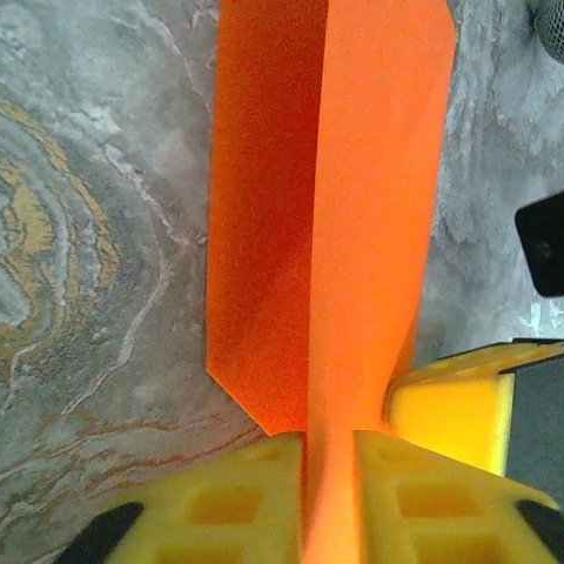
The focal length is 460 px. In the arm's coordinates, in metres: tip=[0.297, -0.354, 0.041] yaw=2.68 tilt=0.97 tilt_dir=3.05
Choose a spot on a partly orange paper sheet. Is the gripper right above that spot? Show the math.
Partly orange paper sheet: at (331, 91)
Going straight down, the gripper lands at: (243, 424)
Gap right in the picture ≈ 0.014 m
Gap up in the picture ≈ 0.074 m
Picture right, in the arm's axes = (cos(yaw), sin(yaw)) = (cos(2.68), sin(2.68)) = (-0.895, 0.445)
Picture up, in the arm's axes = (-sin(yaw), cos(yaw)) = (-0.445, -0.895)
Move = gap right × picture right + gap up × picture up = 0.014 × (-0.895, 0.445) + 0.074 × (-0.445, -0.895) = (-0.045, -0.060) m
Goal = tip + move = (0.297, -0.354) + (-0.045, -0.060) = (0.252, -0.414) m
Length of the move = √((-0.045)² + (-0.060)²) = 0.075 m
Lined up (within 0.02 m)? 0.075 ≥ 0.02, so no
